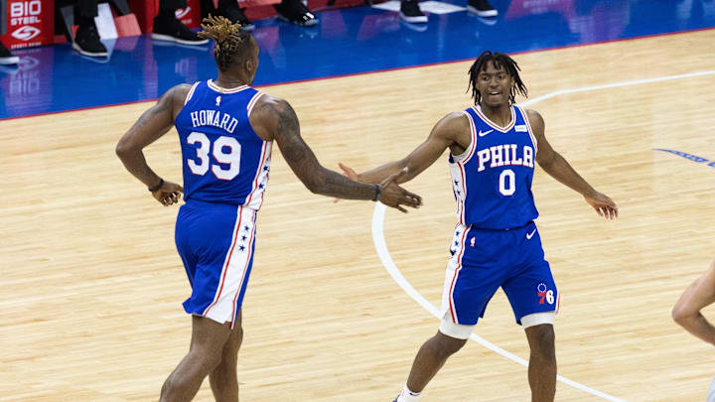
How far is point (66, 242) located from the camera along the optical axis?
55.1ft

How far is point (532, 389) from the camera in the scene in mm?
10805

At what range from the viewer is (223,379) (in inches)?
431

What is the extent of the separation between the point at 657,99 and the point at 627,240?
612cm

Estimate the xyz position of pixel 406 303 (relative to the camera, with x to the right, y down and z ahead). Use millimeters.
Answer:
(299, 623, 14406)

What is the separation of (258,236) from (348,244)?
2.37ft

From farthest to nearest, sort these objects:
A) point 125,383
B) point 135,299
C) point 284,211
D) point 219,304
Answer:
point 284,211 > point 135,299 > point 125,383 > point 219,304

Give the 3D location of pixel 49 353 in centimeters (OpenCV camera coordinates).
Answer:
(-174, 86, 1337)

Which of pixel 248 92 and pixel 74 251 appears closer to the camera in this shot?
pixel 248 92

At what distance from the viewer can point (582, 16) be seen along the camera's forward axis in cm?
2952

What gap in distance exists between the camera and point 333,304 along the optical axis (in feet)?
47.4

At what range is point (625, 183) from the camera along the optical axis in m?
18.1

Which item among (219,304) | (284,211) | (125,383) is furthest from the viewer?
(284,211)

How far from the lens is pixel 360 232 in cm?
1684

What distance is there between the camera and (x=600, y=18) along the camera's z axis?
2914 cm

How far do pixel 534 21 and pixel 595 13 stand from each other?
1.10 m

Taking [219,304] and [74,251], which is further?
[74,251]

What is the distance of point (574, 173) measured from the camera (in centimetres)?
1144

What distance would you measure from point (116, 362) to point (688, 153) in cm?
748

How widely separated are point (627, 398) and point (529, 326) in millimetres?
1350

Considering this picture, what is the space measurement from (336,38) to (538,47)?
9.87 feet

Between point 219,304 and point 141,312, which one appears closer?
point 219,304

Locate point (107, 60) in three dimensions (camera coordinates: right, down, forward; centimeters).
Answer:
(-283, -160, 2684)
